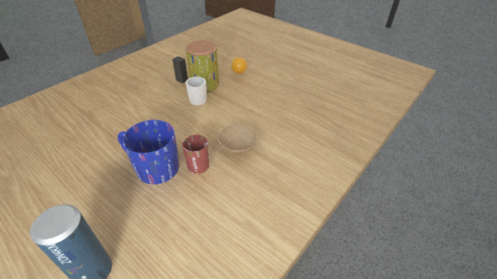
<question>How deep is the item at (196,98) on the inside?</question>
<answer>0.049 metres.</answer>
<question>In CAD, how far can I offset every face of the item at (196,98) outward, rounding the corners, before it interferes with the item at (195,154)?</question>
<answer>0.172 metres.</answer>
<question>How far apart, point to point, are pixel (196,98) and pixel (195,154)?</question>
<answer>0.222 metres.</answer>
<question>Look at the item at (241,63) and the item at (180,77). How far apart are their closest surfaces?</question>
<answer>0.122 metres.</answer>
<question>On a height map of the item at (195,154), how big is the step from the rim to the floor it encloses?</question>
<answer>0.057 metres.</answer>
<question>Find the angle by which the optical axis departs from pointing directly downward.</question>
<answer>47°.</answer>
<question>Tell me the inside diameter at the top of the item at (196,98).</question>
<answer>0.040 metres.</answer>
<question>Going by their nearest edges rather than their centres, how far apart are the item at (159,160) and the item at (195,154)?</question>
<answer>0.011 metres.</answer>
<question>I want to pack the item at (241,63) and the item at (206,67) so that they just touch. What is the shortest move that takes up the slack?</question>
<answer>0.053 metres.</answer>
